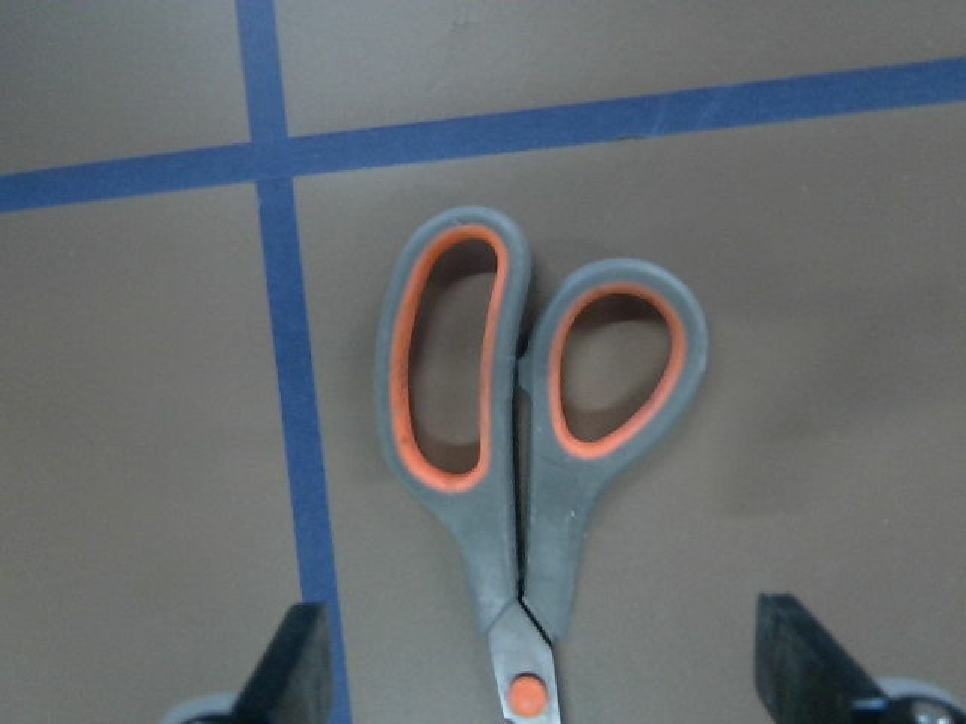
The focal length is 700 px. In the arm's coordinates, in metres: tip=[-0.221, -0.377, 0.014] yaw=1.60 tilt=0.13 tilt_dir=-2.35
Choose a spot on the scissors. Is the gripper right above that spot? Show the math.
Scissors: pixel (521, 599)
Where the gripper would land: (539, 600)
Offset right in the image ≈ -0.005 m
Offset up in the image ≈ -0.001 m
Image right, in the arm's axes = (cos(yaw), sin(yaw)) = (cos(1.60), sin(1.60)) = (-0.029, 1.000)
Image up, in the arm's axes = (-sin(yaw), cos(yaw)) = (-1.000, -0.029)
Move = offset right · image right + offset up · image up = -0.005 · (-0.029, 1.000) + (-0.001) · (-1.000, -0.029) = (0.001, -0.005) m
Target = tip + move = (-0.221, -0.377) + (0.001, -0.005) = (-0.220, -0.382) m
Length of the move = √(0.001² + (-0.005)²) = 0.005 m
Lined up (within 0.02 m)? 0.005 < 0.02, so yes
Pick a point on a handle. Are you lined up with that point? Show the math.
Handle: pixel (471, 501)
Where the gripper would land: (539, 600)
Offset right in the image ≈ -0.015 m
Offset up in the image ≈ 0.024 m
Image right, in the arm's axes = (cos(yaw), sin(yaw)) = (cos(1.60), sin(1.60)) = (-0.029, 1.000)
Image up, in the arm's axes = (-sin(yaw), cos(yaw)) = (-1.000, -0.029)
Move = offset right · image right + offset up · image up = -0.015 · (-0.029, 1.000) + 0.024 · (-1.000, -0.029) = (-0.024, -0.016) m
Target = tip + move = (-0.221, -0.377) + (-0.024, -0.016) = (-0.245, -0.393) m
Length of the move = √((-0.024)² + (-0.016)²) = 0.029 m
Lined up (within 0.02 m)? 0.029 ≥ 0.02, so no
